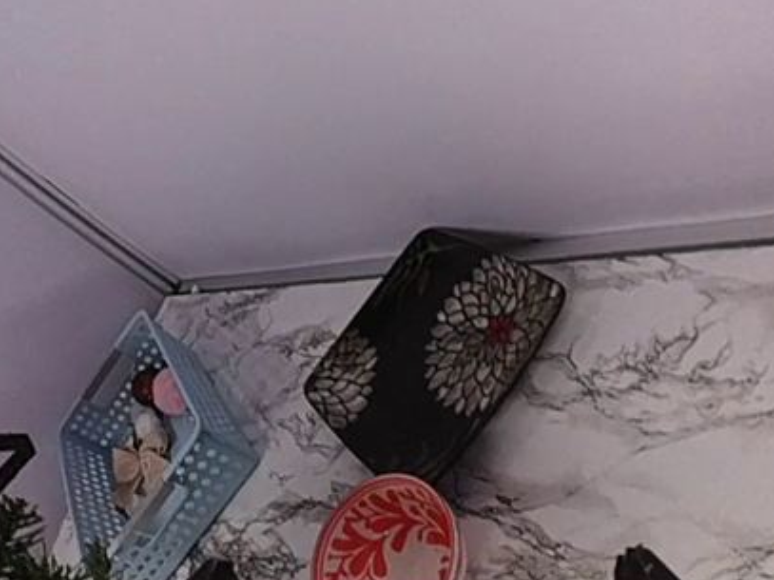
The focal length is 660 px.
Horizontal centring requires the basket seen at (x=147, y=542) to move toward the right.
In image terms, the vertical direction the basket seen at (x=147, y=542) must move to reach the dark flowered square plate seen at (x=413, y=379) is up.
To place the basket seen at (x=147, y=542) at the dark flowered square plate seen at (x=413, y=379), the robot would have to move it horizontally to the right in the image.
